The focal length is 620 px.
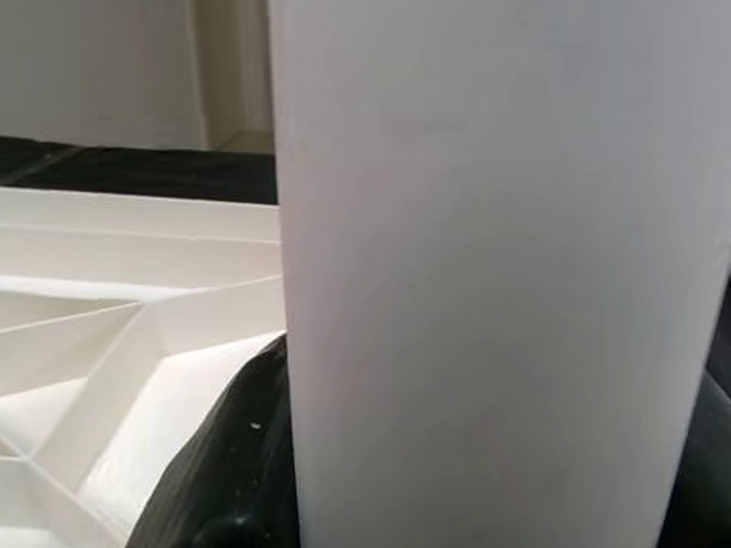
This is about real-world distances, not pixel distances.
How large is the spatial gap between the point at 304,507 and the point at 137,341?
25.2 centimetres

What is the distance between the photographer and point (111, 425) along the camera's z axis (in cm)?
25.6

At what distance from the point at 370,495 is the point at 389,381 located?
11 millimetres

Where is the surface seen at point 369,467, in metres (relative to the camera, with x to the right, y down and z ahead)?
(0.000, 0.017, 0.054)

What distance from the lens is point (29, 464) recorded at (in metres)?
0.221

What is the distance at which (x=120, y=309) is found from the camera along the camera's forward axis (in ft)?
0.995

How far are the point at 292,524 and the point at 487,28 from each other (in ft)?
0.155

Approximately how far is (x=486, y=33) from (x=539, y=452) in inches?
1.36

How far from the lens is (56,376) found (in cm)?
27.6

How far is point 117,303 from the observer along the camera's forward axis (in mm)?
339

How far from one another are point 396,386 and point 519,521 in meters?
0.016

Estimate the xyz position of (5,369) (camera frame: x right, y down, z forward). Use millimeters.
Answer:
(-154, 41, 273)

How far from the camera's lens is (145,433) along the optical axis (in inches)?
10.04

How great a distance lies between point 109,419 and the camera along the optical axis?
25.7 centimetres

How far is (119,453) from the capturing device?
0.244 metres

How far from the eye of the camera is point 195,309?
1.019ft

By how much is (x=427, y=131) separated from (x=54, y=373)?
0.271 meters

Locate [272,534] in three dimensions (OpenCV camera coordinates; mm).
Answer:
(-8, 23, 56)
